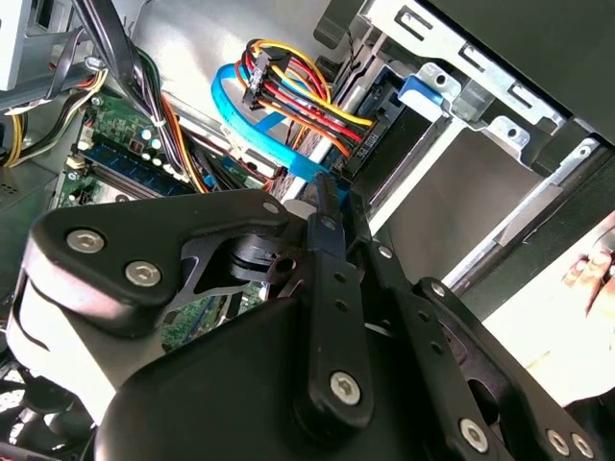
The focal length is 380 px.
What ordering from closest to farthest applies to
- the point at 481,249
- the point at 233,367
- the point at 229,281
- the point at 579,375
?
the point at 233,367
the point at 229,281
the point at 481,249
the point at 579,375

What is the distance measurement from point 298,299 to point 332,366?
27 millimetres

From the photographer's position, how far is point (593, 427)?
51.7cm

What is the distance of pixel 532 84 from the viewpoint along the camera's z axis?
0.126 metres

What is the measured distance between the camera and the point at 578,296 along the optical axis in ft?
1.141

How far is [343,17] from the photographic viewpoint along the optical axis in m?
0.119

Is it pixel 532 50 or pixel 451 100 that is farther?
pixel 451 100

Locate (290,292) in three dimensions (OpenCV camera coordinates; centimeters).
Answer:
(-0.4, 1.7, 10.2)

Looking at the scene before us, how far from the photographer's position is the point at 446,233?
0.740ft

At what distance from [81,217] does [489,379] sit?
105 millimetres

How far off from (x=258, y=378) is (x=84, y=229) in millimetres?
45

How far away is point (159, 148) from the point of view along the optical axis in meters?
0.297

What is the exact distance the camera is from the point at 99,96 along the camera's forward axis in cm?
28.5

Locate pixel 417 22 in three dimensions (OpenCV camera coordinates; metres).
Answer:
(0.035, -0.064, 0.118)

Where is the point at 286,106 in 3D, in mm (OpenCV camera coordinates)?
(-8, -48, 149)

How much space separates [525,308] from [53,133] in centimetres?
46.4

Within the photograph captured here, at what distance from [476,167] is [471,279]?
8.9cm

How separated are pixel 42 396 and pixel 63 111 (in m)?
0.230

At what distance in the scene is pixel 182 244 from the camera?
0.279 ft

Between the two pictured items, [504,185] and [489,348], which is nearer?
[489,348]

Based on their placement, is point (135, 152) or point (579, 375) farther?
point (579, 375)

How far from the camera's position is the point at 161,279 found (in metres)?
0.073

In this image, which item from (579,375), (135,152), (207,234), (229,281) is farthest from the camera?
(579,375)
